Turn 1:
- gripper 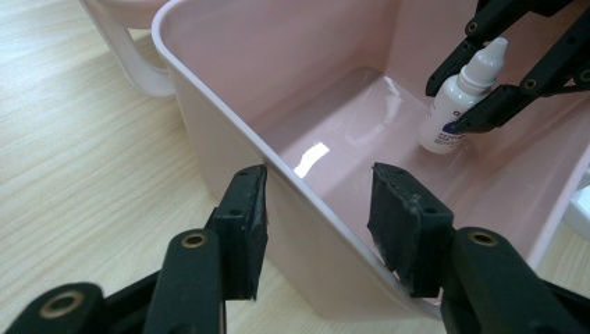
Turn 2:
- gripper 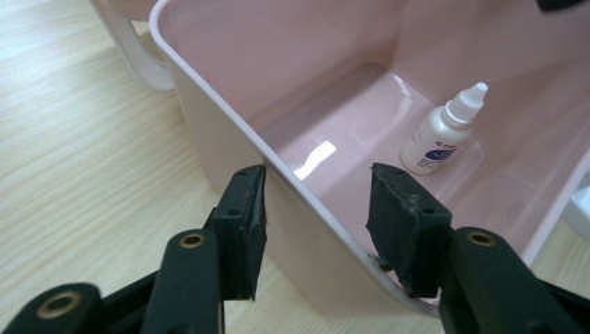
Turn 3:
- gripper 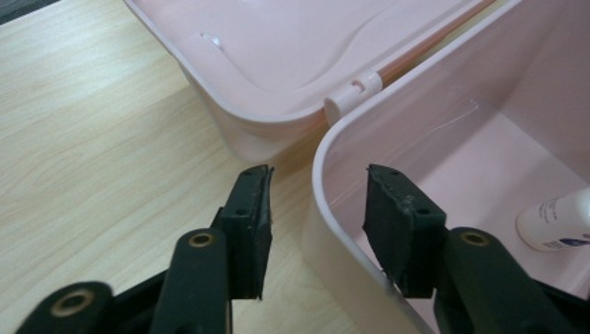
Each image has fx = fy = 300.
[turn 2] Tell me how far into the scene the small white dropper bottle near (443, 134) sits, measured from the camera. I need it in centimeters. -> 20.7 centimetres.
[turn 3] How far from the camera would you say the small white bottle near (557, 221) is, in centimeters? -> 18.4 centimetres.
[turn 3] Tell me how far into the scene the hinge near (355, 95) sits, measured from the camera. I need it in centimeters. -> 9.9 centimetres.
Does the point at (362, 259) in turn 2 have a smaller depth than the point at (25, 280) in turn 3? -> Yes.
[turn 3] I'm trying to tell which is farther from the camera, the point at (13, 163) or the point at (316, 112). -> The point at (13, 163).
